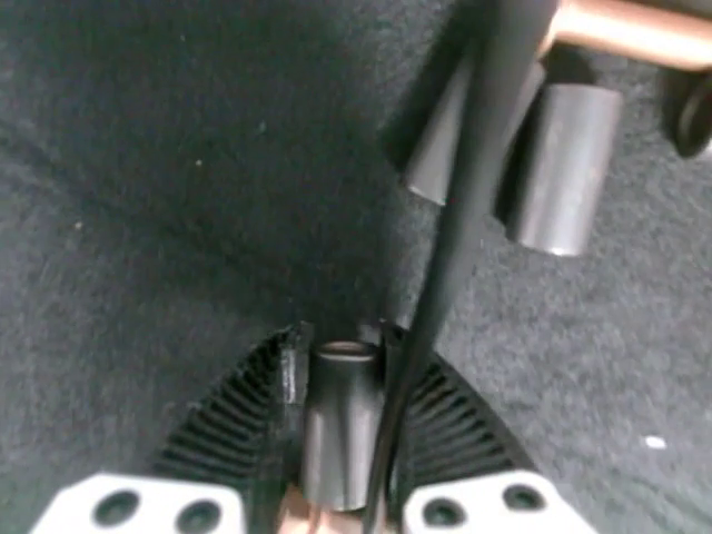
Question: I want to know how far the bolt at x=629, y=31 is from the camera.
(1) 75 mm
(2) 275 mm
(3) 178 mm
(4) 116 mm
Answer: 4

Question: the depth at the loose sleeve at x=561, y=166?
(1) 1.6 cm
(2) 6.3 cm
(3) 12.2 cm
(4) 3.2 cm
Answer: 3

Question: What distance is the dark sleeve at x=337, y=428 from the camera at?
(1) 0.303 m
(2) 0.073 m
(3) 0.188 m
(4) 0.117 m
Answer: 4

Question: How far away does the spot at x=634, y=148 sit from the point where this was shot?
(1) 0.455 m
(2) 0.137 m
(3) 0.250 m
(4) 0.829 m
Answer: 2

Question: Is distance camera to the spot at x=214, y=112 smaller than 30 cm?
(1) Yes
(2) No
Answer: 1

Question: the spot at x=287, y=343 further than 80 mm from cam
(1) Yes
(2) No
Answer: 1

